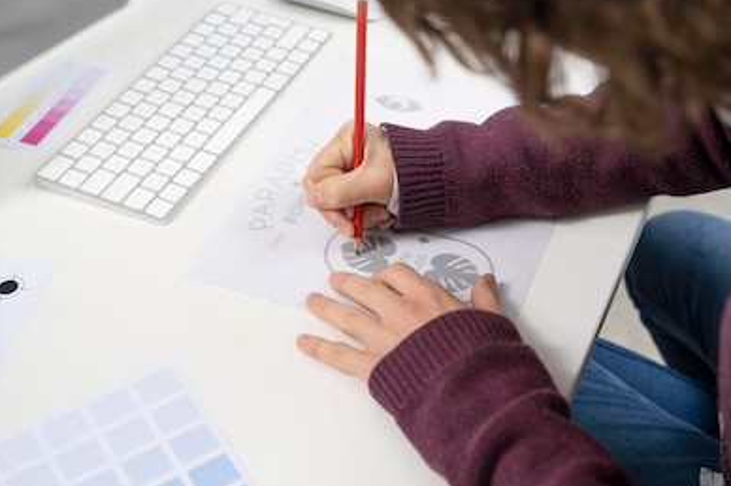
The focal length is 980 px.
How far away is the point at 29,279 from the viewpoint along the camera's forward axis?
666 mm

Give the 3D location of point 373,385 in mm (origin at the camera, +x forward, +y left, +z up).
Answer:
(577, -5, -83)

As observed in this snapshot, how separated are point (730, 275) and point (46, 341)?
57cm

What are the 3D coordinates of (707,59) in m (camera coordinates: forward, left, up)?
(0.39, -0.14, 0.07)

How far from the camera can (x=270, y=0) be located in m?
0.92

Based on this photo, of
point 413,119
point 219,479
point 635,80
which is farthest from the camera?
point 413,119

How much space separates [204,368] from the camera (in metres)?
0.60

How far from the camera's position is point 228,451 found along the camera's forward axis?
560 mm

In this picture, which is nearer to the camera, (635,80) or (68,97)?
(635,80)

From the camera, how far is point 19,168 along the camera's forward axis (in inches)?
29.7

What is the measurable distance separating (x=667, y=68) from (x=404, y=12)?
0.38 feet

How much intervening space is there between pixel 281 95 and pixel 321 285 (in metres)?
0.22

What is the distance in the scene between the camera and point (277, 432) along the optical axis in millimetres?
571

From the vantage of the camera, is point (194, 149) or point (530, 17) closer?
point (530, 17)

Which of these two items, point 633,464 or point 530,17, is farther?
point 633,464

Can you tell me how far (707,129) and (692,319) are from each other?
0.26 m

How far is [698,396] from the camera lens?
0.81 metres

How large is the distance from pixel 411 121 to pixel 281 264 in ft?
0.60

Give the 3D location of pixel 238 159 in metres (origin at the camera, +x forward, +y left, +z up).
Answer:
(0.75, 0.10, 0.06)

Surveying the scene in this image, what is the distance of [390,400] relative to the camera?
0.57 m

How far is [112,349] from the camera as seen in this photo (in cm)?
62

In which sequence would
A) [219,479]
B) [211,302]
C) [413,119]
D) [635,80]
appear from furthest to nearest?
[413,119] → [211,302] → [219,479] → [635,80]

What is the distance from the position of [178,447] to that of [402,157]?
26 cm
